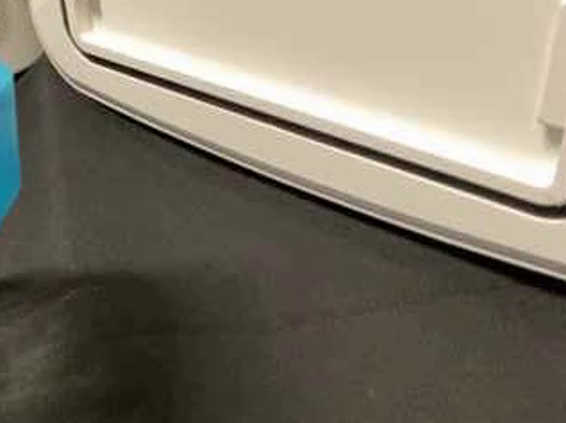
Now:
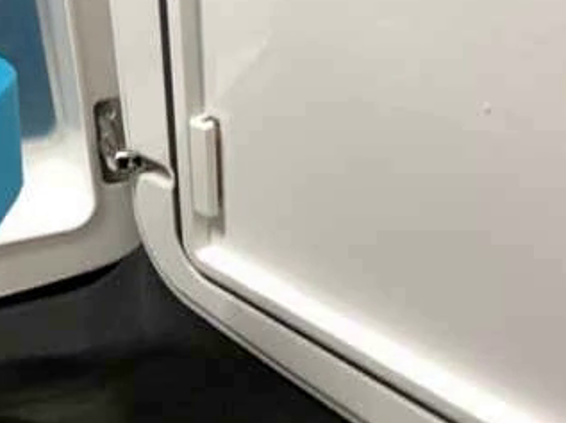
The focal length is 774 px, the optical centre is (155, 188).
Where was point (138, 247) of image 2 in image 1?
[41, 56]
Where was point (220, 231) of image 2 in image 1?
[98, 13]
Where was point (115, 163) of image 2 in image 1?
out of view
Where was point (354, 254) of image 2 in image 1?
[191, 1]
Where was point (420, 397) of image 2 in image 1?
[244, 106]
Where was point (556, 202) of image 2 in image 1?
out of view
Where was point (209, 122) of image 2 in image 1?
out of view
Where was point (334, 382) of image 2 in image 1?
[189, 118]
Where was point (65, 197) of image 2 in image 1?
out of view
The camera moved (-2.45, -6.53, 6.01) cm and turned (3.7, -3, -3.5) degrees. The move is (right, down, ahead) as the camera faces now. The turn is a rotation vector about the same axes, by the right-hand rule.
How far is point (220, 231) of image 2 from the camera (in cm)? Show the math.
Match in image 1: (98, 13)
Lens distortion: small
With the camera's turn undone = (98, 13) rotated by (-3.7, 3, 3.5) degrees = (148, 63)
Shift in y = 63 - 231 = -168 px
Pixels from centre = 63 - 188 = -125 px
Depth = (focal length * move down - pixels from centre * move ahead) / shift = (774 * (-6.53) - (-125) * 6.01) / (-168) = (-5054.22 - (-751.25)) / (-168) = -4302.97 / (-168) = 25.6 cm
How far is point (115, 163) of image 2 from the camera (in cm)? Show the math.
Match in image 1: out of view, so can't triangulate
Depth by eye ~ 27.7 cm
